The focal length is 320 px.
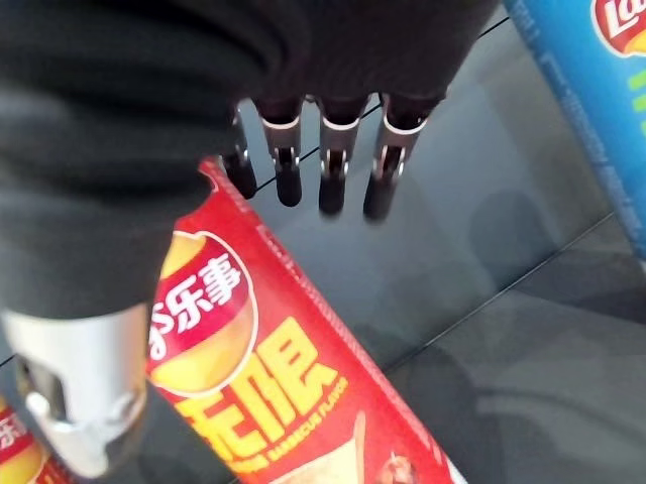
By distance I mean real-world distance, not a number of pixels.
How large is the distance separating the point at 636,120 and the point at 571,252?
0.201 metres

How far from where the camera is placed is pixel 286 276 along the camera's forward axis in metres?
0.109

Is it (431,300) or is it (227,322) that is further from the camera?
(431,300)

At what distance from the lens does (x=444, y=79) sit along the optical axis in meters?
0.073

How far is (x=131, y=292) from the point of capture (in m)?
0.060

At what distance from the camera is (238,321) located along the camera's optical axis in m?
0.097

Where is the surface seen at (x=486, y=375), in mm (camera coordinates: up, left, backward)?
(-84, -127, -228)

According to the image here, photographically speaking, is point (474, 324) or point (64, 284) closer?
point (64, 284)

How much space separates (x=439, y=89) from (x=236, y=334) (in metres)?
0.085

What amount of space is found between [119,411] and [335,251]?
0.260m

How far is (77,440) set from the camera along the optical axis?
6.7cm

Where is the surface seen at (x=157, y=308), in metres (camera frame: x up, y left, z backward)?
(-0.015, 0.044, -0.093)

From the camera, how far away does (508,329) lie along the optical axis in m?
0.258

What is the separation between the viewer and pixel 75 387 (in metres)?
0.062

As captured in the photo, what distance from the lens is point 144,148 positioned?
45 millimetres

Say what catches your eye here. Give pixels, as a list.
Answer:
- red can (274, 392)

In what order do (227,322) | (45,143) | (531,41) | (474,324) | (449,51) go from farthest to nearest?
(474,324) → (531,41) → (227,322) → (449,51) → (45,143)

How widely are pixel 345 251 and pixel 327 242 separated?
20 millimetres
